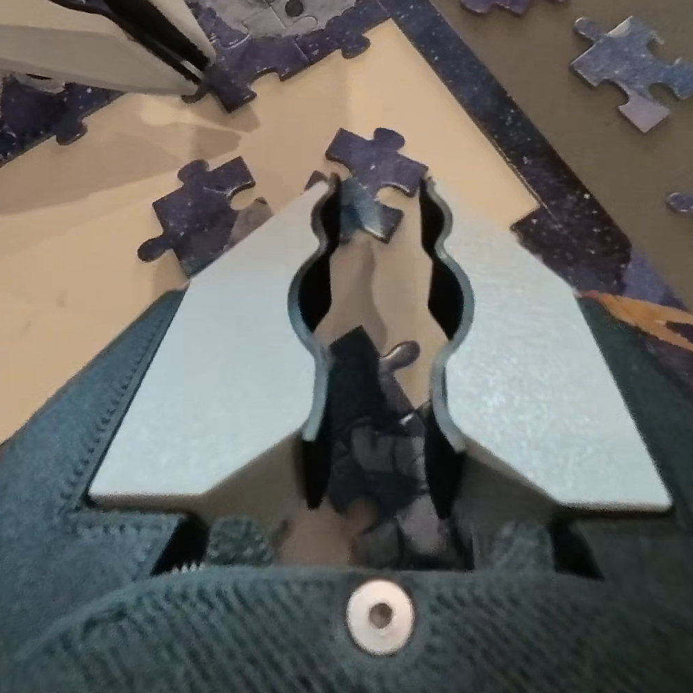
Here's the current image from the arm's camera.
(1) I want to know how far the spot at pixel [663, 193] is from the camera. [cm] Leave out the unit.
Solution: 15.0
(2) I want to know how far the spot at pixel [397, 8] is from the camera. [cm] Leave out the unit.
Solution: 16.7
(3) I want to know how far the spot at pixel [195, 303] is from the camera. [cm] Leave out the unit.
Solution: 9.4
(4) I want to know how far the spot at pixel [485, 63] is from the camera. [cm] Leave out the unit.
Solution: 16.1
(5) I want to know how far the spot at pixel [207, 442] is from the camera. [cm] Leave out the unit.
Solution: 7.5
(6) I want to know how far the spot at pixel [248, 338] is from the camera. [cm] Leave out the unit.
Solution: 8.7
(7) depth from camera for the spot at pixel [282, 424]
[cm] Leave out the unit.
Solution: 7.6
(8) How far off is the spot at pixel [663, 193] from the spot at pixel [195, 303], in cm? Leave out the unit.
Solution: 13.5
